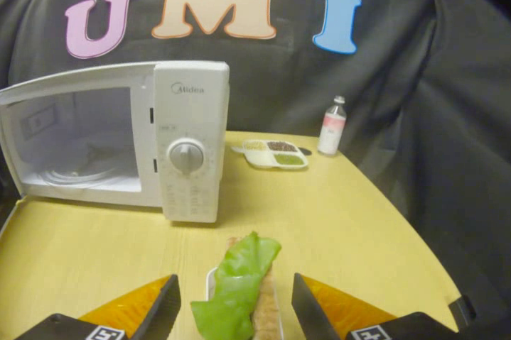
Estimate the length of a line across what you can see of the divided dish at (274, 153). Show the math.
Real span ~ 16.2 cm
Edge pixels: (243, 152), (305, 156)
Span in pixels = sqrt((305 - 243)**2 + (156 - 152)**2) = 62 px
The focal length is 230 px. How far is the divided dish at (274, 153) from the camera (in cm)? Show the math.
Distance = focal length * real span / span in pixels = 230 * 16.2 / 62 = 60.1 cm
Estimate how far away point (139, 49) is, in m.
0.517
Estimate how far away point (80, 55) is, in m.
0.486
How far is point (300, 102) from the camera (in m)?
0.662
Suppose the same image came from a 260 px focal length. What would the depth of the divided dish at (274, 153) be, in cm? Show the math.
Distance = focal length * real span / span in pixels = 260 * 16.2 / 62 = 67.9 cm
